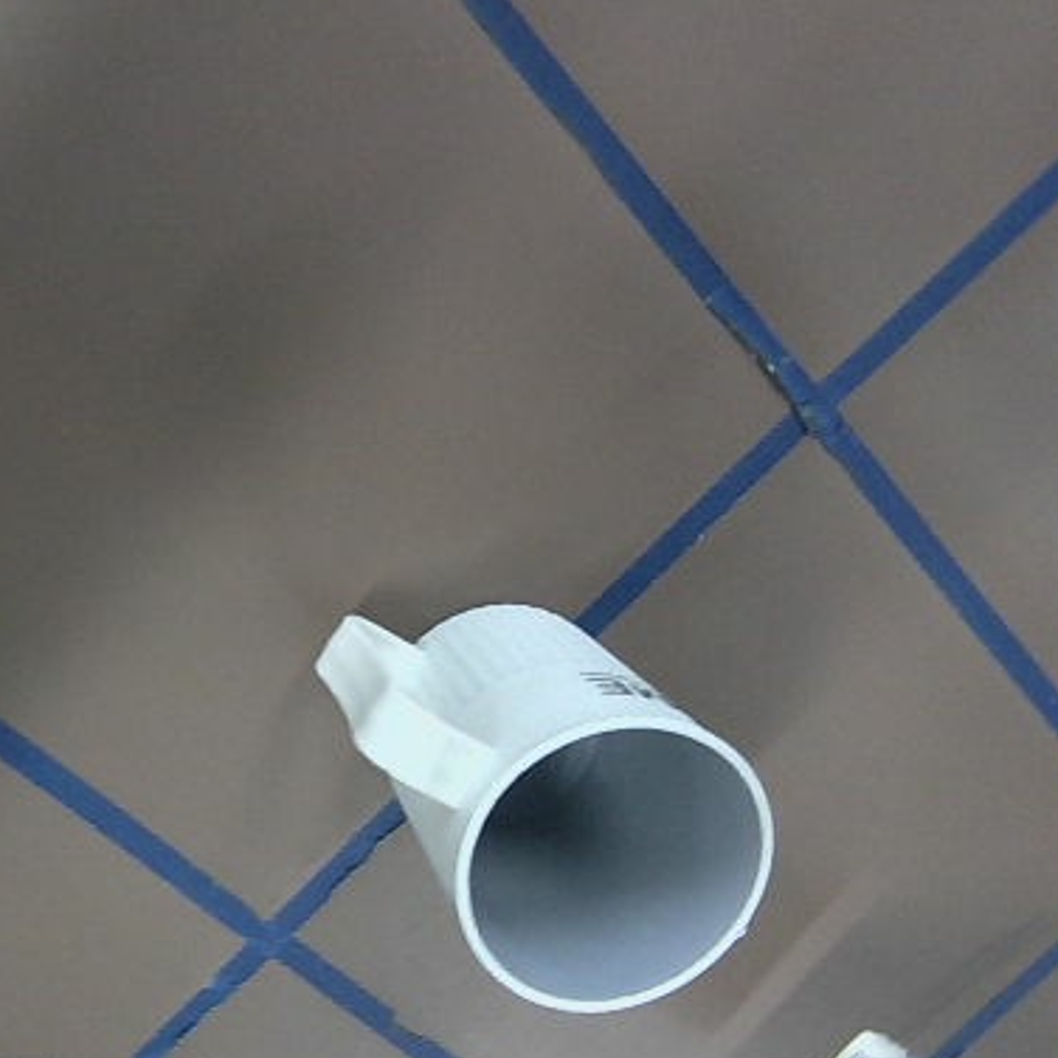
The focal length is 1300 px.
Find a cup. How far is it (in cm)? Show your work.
Position in the image: (597, 837)
Edges: (472, 611), (682, 984)
Span in pixels = √((682 - 472)² + (984 - 611)²) = 428 px
True span ≈ 11.7 cm
Depth = focal length × true span / span in pixels = 1300 × 11.7 / 428 = 35.5 cm
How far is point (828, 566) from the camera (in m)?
0.42
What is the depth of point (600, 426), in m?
0.38
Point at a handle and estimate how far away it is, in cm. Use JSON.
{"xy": [372, 668], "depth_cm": 33.5}
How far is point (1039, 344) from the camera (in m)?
0.40
